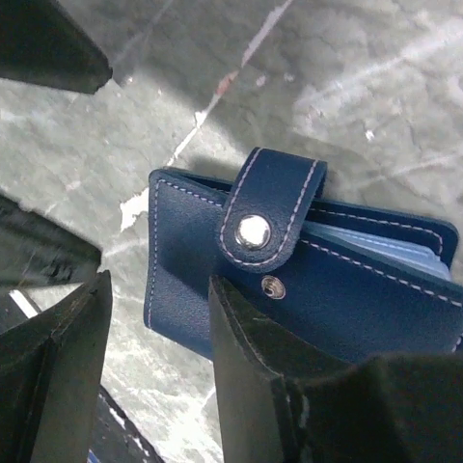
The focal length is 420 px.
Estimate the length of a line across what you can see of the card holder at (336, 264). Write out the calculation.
True size ≈ 9.5 cm
Edges: (150, 250), (451, 260)
Apparent size = √((451 - 150)² + (260 - 250)²) = 301 px
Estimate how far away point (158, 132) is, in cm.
15.9
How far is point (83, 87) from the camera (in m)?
0.153
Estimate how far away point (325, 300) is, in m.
0.117
